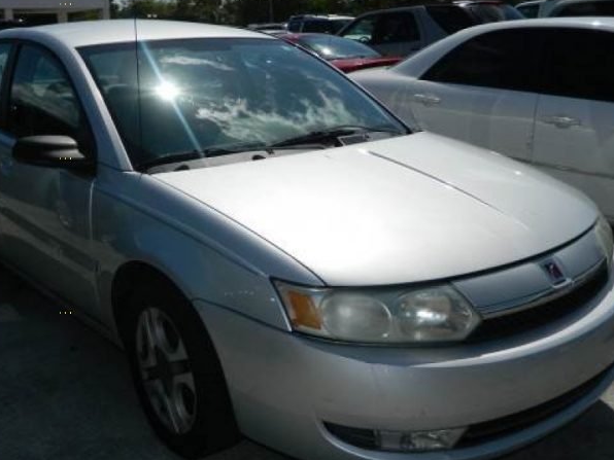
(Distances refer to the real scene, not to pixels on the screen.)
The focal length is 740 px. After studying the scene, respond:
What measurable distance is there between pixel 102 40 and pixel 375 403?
217 centimetres

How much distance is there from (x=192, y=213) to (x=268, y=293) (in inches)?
18.3

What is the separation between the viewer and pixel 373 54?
32.0 ft

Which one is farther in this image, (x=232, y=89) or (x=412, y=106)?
(x=412, y=106)

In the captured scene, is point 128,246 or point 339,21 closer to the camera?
point 128,246

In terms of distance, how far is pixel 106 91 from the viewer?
3.07 m

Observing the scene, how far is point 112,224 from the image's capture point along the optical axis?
280cm

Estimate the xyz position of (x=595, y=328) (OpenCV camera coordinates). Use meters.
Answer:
(0.94, 0.33, 2.46)

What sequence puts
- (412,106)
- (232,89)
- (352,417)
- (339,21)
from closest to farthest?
(352,417)
(232,89)
(412,106)
(339,21)

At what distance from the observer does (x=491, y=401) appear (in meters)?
2.21

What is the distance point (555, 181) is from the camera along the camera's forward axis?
3.21 meters

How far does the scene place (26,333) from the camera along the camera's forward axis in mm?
3882

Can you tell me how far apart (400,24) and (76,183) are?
33.7ft

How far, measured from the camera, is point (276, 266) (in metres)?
2.23

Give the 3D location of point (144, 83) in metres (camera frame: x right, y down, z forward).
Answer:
(-0.69, -0.62, 3.14)

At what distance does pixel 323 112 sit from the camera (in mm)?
3510

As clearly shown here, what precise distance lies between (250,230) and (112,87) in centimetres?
114

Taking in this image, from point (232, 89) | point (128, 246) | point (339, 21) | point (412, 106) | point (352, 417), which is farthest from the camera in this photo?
point (339, 21)

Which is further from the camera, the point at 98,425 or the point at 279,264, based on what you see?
the point at 98,425

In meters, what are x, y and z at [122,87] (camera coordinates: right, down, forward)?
(-0.78, -0.60, 3.11)

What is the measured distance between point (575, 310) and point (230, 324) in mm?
1155

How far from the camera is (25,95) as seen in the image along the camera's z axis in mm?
3603

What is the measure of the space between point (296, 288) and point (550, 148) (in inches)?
133
